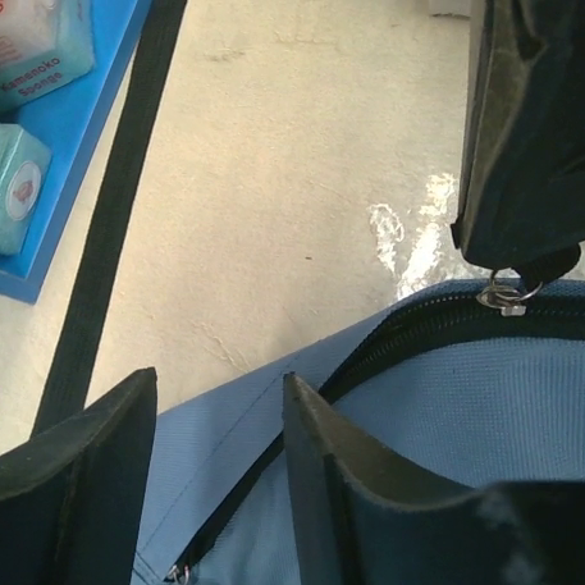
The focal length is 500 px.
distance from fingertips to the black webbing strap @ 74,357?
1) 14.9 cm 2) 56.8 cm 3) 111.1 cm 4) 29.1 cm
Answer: 1) 14.9 cm
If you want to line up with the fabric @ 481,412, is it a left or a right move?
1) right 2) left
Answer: 1) right
